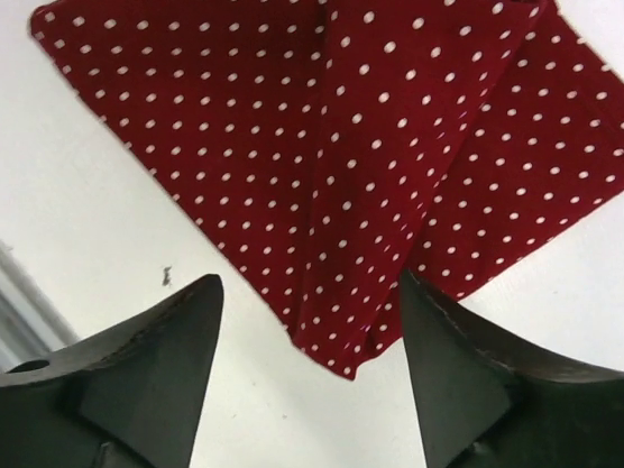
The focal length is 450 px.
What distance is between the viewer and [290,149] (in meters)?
0.218

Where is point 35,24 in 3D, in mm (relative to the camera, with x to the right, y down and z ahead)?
(-123, -93, 197)

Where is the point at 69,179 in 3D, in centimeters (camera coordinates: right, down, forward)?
(-12.9, -2.9, 23.7)

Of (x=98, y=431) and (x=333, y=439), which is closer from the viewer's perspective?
(x=98, y=431)

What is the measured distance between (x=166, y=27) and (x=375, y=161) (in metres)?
0.111

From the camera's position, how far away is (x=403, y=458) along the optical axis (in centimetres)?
28.6

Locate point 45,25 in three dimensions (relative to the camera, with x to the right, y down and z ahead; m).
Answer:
(-0.118, -0.093, 0.196)

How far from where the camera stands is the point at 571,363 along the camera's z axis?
7.3 centimetres

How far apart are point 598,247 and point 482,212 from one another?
0.079 metres

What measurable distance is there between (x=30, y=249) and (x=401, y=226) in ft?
0.671

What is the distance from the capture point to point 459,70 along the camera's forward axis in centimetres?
18.5

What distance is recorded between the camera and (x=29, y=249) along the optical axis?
251 millimetres

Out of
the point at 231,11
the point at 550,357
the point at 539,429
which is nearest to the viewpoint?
the point at 539,429

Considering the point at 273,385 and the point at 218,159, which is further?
the point at 273,385

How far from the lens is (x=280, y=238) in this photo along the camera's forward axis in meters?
0.230

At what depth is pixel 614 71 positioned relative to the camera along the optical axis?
211 millimetres

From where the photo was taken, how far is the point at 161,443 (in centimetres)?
9.6

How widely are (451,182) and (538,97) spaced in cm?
5.5

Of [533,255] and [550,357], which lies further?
[533,255]

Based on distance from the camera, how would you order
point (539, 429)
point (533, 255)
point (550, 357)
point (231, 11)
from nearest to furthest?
point (539, 429), point (550, 357), point (231, 11), point (533, 255)

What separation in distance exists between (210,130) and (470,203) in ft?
0.435

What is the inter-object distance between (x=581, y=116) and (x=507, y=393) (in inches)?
7.41

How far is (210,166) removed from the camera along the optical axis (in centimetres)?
22.0
